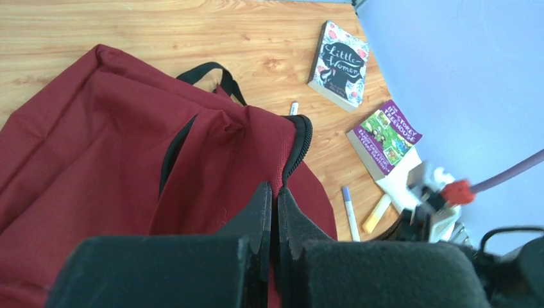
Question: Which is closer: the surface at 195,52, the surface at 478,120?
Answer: Should be the surface at 195,52.

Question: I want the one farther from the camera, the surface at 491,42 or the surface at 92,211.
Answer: The farther one is the surface at 491,42.

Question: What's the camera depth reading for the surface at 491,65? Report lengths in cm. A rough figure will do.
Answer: The camera is 64 cm from the surface at 491,65.

